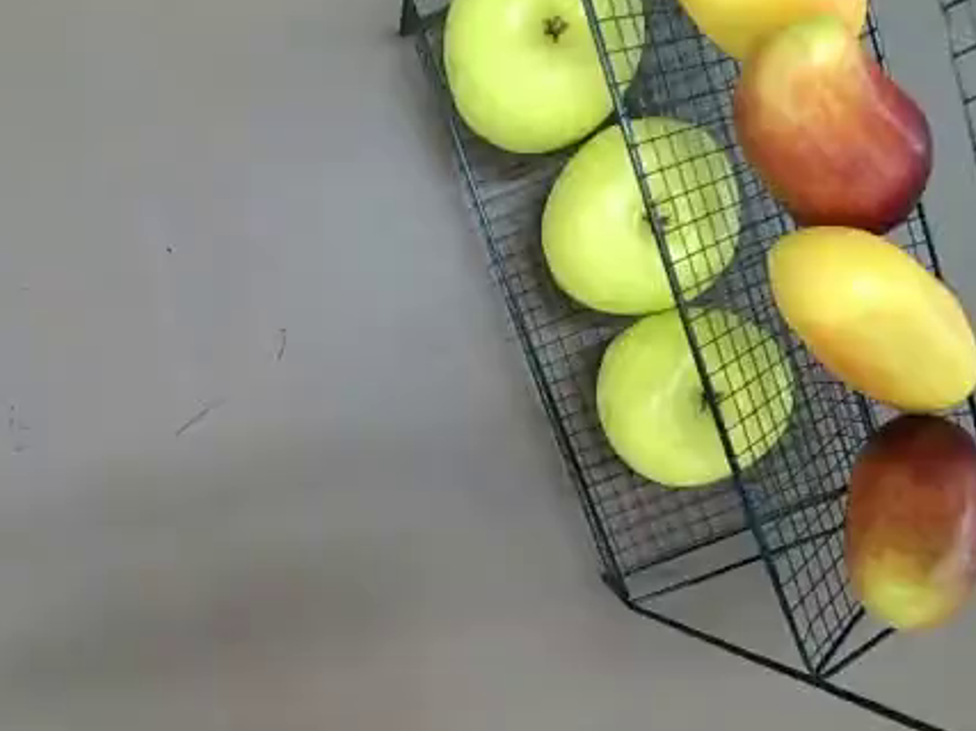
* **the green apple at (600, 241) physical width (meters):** 0.105
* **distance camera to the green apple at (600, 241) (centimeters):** 49.0
